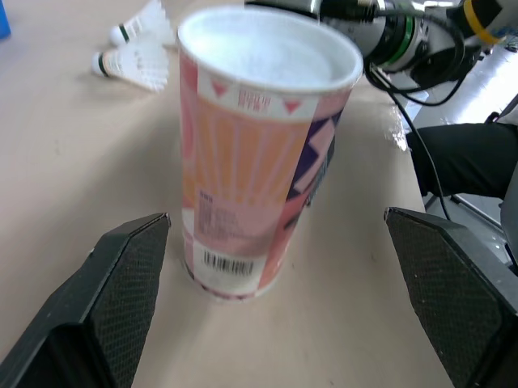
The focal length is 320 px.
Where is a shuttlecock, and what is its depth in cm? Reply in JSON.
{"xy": [139, 62], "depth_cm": 32.8}
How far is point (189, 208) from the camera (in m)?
0.148
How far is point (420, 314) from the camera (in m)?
0.082
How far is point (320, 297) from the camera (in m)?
0.199
